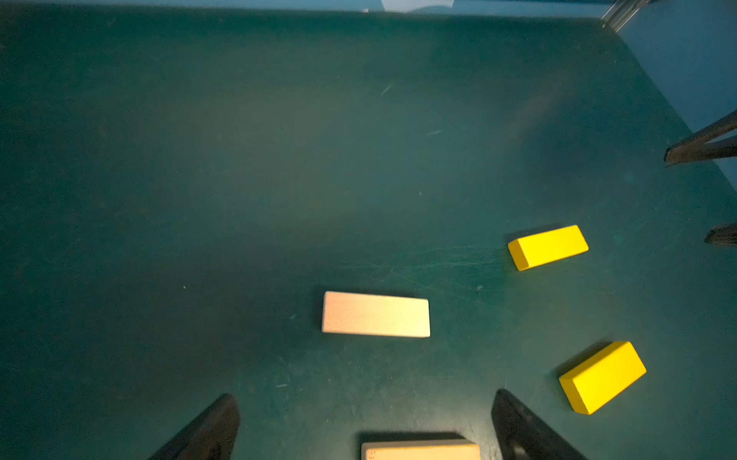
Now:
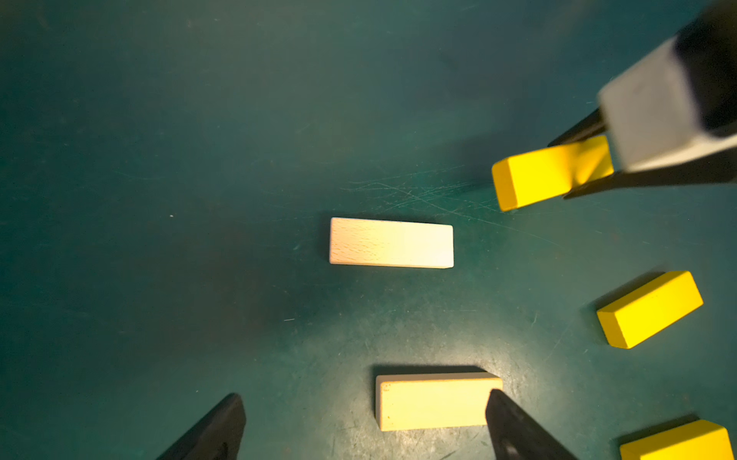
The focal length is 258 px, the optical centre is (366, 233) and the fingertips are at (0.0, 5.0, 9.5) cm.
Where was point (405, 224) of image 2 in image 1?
[388, 297]
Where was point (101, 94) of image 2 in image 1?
[139, 185]
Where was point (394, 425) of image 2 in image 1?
out of view
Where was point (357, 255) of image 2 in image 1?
[346, 325]
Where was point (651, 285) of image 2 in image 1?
[600, 354]
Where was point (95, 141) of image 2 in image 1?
[127, 223]
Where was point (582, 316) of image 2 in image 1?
[546, 382]
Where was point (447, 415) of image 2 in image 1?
out of view
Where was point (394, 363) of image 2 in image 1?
[379, 430]
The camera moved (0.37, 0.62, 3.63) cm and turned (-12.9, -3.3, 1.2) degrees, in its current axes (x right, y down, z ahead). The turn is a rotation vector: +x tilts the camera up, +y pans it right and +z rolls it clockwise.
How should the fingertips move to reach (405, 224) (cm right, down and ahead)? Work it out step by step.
In image 1: (388, 297)
Lens distortion: small, but non-square pixels can throw off triangulation
Estimated depth ≈ 17.2 cm
Right of the camera = (x − centre x) × depth ÷ focal length = (405 − 366) × 17.2 ÷ 258 = 2.6 cm
Down from the camera = (y − centre y) × depth ÷ focal length = (224 − 233) × 17.2 ÷ 258 = -0.6 cm
From the fingertips = (right, down, depth) − fingertips = (2.6, -0.6, 17.2) − (0.0, 5.0, 9.5) = (2.6, -5.6, 7.7) cm
Between the fingers? no
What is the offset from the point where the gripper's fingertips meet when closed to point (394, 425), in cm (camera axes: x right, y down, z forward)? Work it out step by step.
In image 1: out of view, so can't triangulate
Estimated depth ≈ 16.2 cm
Right of the camera ≈ 1.8 cm
Down from the camera ≈ 11.3 cm
From the fingertips = (right, down, depth) − fingertips = (1.8, 11.3, 16.2) − (0.0, 5.0, 9.5) = (1.8, 6.3, 6.7) cm
Between the fingers? no
